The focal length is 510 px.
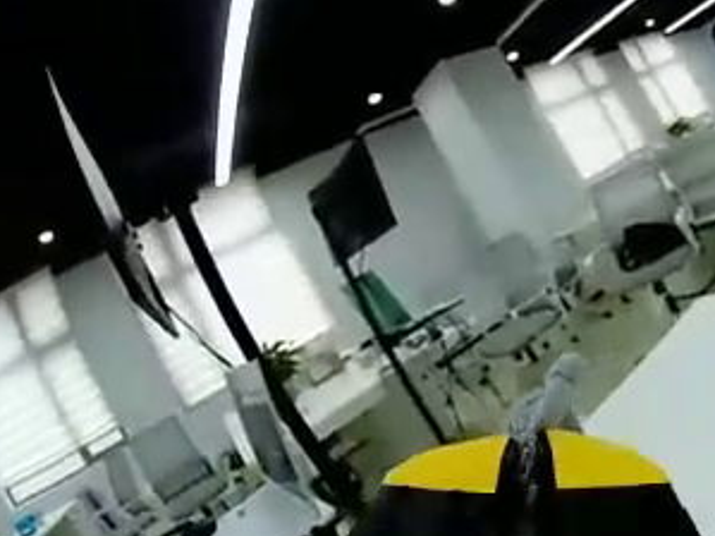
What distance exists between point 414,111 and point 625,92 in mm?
2396

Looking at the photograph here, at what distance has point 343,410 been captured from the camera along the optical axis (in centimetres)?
212.1

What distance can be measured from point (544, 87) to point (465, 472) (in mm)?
5357

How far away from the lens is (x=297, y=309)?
493.7cm

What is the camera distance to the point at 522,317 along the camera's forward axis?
10.512 ft

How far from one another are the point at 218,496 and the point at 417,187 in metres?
3.521

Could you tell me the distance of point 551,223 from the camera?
413.9 cm

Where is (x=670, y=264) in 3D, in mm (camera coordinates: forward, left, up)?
(2154, -1527, -10)

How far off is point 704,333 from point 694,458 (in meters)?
0.372

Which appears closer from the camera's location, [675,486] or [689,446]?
[675,486]

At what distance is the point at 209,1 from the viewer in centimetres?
262.0

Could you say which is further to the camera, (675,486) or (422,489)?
(675,486)

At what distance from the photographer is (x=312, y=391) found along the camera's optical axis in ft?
9.675

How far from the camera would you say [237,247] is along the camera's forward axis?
4.967 m

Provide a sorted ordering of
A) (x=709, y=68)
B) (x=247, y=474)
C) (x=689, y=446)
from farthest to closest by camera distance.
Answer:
(x=709, y=68)
(x=247, y=474)
(x=689, y=446)

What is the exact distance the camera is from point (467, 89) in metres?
4.302

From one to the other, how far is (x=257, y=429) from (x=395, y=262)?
4.110m

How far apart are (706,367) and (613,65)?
5340mm

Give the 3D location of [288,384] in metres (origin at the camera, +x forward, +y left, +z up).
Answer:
(3.070, 0.453, -0.709)

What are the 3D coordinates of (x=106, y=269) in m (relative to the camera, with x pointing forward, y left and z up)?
(4.532, 2.500, -0.082)

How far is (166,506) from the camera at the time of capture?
3.095 metres

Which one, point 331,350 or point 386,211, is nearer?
point 386,211

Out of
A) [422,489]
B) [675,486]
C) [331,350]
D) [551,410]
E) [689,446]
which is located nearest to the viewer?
[422,489]
